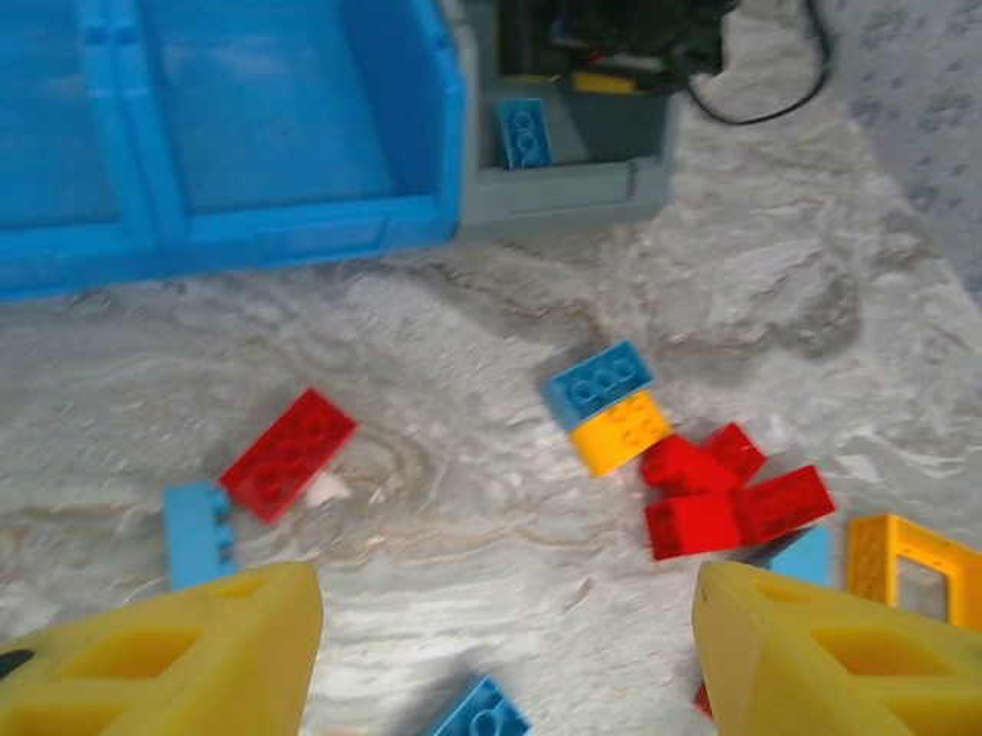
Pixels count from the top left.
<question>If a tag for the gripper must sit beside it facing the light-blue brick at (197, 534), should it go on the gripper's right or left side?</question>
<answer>left</answer>
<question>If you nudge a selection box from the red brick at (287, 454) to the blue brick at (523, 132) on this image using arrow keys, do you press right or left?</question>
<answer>right</answer>
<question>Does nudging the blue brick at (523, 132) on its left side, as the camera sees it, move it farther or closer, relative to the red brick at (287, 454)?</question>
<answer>farther</answer>
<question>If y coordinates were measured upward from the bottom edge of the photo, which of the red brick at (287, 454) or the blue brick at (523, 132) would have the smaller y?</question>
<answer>the red brick</answer>
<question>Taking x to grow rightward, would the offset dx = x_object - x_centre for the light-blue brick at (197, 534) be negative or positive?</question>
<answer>negative</answer>
